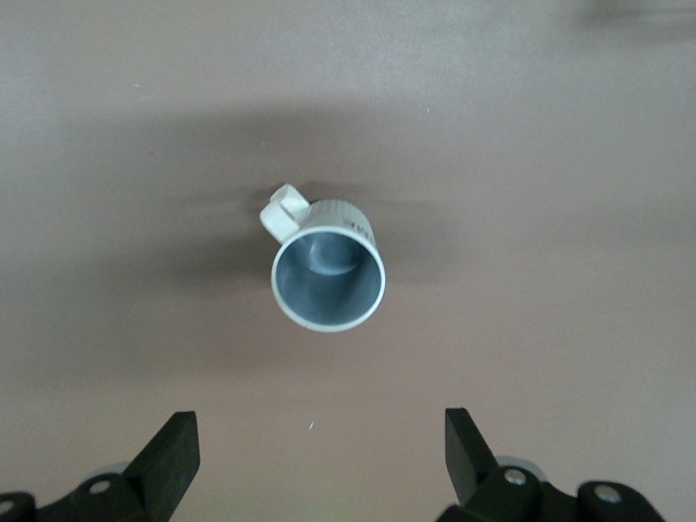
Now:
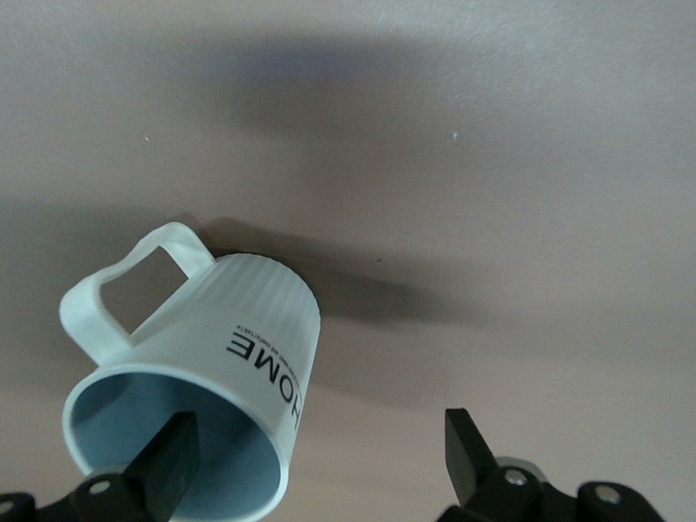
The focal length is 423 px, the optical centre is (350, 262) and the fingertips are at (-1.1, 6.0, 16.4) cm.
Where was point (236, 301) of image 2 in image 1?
[336, 212]
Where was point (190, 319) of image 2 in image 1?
[320, 217]
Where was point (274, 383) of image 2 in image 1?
[367, 238]
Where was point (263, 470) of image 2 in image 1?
[374, 281]
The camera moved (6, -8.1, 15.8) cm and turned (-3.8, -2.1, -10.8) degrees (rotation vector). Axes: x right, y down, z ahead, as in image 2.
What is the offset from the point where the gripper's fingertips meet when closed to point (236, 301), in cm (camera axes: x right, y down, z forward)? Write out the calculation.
Match in image 1: (336, 212)
Lens distortion: small
Without the rotation = (336, 212) rotated by (3.8, 2.1, 10.8) degrees = (364, 183)
Shift in x = 364 - 236 = 128 px
Pixels from centre = 364 - 350 = 14 px
Depth = (focal length * move right - pixels from centre * move ahead) / shift = (423 * 6 - 14 * 15.8) / 128 = (2538 - 221.2) / 128 = 2316.8 / 128 = 18.1 cm
Right of the camera = (x - centre x) * depth / focal length = (236 - 350) * 18.1 / 423 = -4.9 cm
Down from the camera = (y - centre y) * depth / focal length = (301 - 262) * 18.1 / 423 = 1.7 cm
From the fingertips = (right, down, depth) - fingertips = (-4.9, 1.7, 18.1) - (-1.1, 6.0, 16.4) = (-3.8, -4.3, 1.7) cm
Would the fingertips close on that exact spot? no
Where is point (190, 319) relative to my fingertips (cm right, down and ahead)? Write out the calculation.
Match in image 1: (320, 217)
Lens distortion: small
Without the rotation = (320, 217) rotated by (3.8, 2.1, 10.8) degrees = (347, 185)
Shift in x = 347 - 190 = 157 px
Pixels from centre = 347 - 350 = -3 px
Depth = (focal length * move right - pixels from centre * move ahead) / shift = (423 * 6 - (-3) * 15.8) / 157 = (2538 - (-47.4)) / 157 = 2585.4 / 157 = 16.5 cm
Right of the camera = (x - centre x) * depth / focal length = (190 - 350) * 16.5 / 423 = -6.2 cm
Down from the camera = (y - centre y) * depth / focal length = (319 - 262) * 16.5 / 423 = 2.2 cm
From the fingertips = (right, down, depth) - fingertips = (-6.2, 2.2, 16.5) - (-1.1, 6.0, 16.4) = (-5.1, -3.8, 0.1) cm
Would the fingertips close on that exact spot? no
